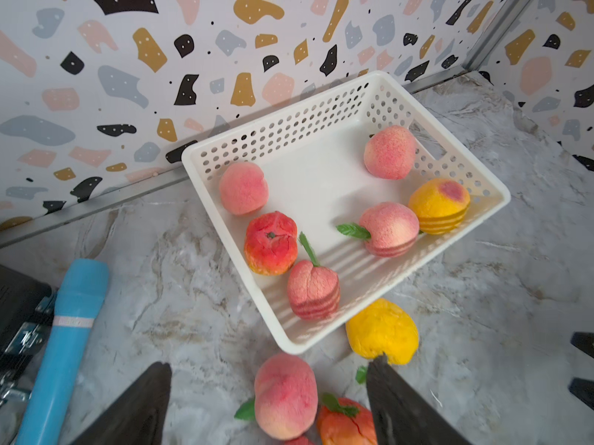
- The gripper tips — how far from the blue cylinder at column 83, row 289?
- Approximately 10.6 inches
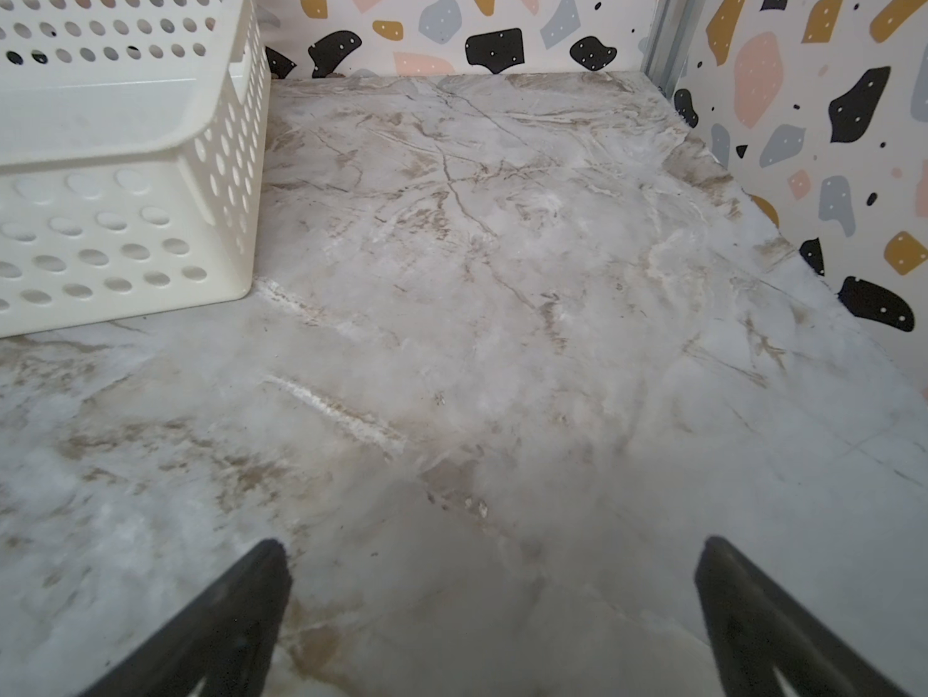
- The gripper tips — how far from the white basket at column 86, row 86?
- Approximately 16.7 inches
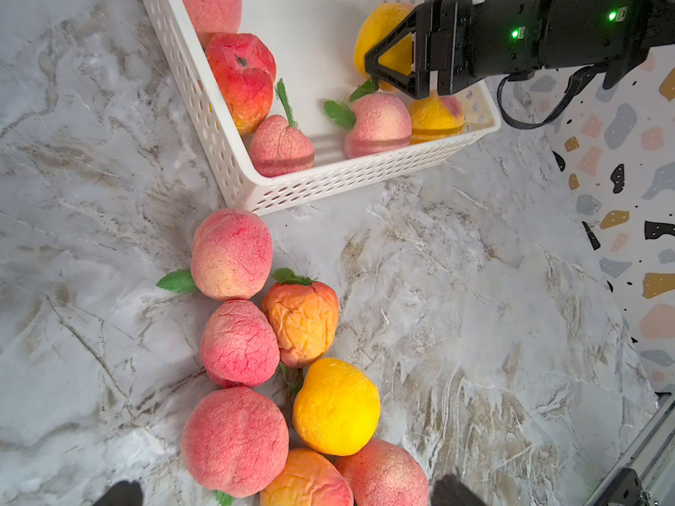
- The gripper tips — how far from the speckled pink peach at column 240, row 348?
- Approximately 5.7 inches
